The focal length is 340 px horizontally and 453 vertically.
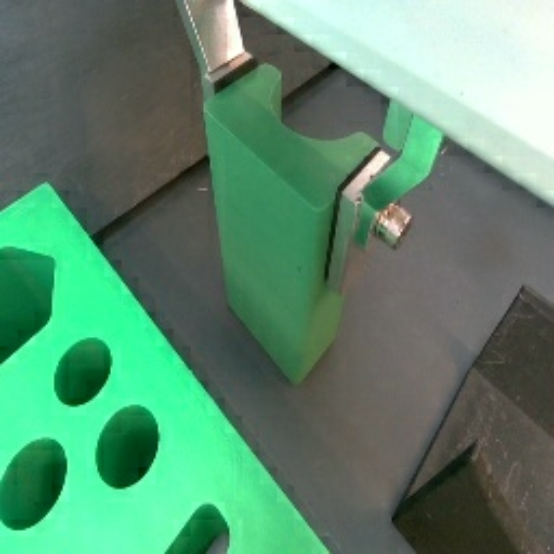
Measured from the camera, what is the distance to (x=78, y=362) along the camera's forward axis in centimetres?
14.3

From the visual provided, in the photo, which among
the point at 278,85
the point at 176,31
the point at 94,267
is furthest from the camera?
the point at 176,31

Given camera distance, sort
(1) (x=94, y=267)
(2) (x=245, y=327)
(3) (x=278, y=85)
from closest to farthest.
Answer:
(3) (x=278, y=85) < (1) (x=94, y=267) < (2) (x=245, y=327)

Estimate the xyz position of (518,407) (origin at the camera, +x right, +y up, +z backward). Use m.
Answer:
(0.126, -0.050, -0.170)

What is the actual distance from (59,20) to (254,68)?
153 millimetres

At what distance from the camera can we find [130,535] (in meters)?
0.11

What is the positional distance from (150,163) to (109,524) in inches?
7.07

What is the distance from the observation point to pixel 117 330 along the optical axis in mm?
141

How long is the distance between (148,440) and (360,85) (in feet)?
0.96

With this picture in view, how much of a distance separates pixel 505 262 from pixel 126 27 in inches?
11.03

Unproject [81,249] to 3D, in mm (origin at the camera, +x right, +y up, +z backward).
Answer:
(-91, 10, -161)

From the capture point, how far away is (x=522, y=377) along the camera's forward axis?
169 millimetres

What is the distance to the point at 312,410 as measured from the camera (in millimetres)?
177

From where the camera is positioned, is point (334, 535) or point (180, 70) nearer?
point (334, 535)

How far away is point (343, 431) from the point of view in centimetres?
17.2

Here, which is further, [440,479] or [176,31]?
[176,31]

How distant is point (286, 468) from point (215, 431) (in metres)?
0.06

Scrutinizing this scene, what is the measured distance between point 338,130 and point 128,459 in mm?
240

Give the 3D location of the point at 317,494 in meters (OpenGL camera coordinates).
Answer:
(0.022, -0.077, -0.158)

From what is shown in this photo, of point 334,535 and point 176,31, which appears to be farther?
point 176,31

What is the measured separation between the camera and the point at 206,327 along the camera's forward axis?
199 mm

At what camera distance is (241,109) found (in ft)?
0.41

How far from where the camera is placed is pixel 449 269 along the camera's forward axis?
220 mm
